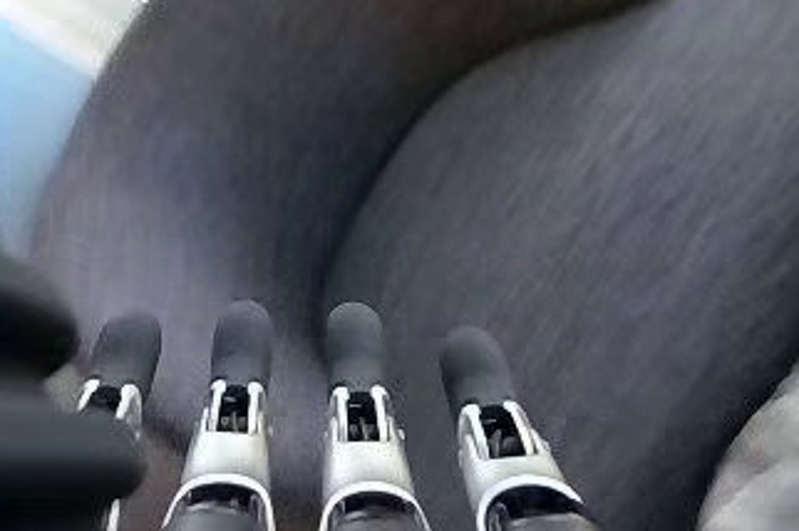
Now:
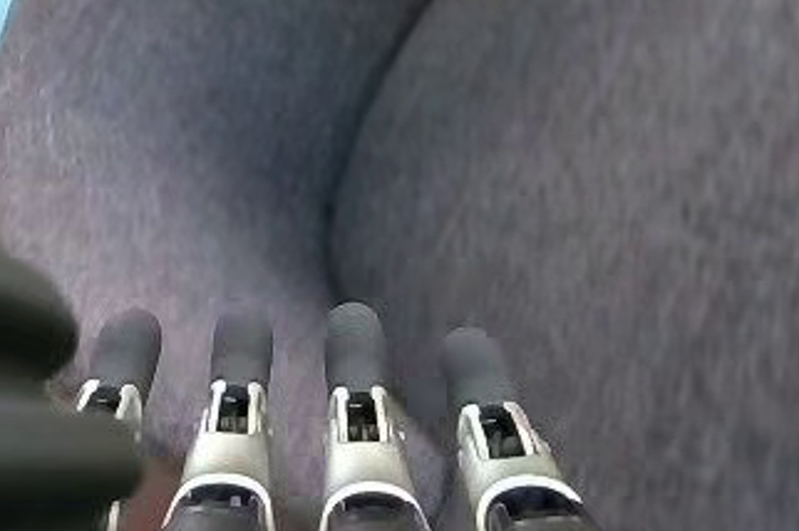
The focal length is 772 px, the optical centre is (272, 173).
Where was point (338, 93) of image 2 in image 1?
[334, 192]
